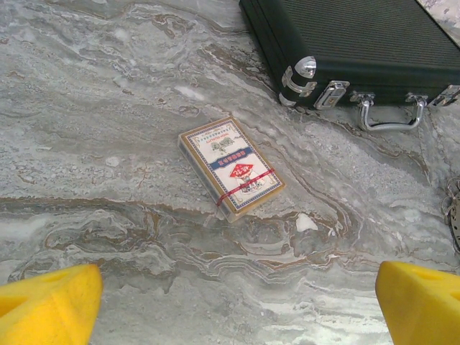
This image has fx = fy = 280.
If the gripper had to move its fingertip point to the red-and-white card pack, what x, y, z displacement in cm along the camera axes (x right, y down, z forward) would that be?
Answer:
-0.3, -4.0, 15.4
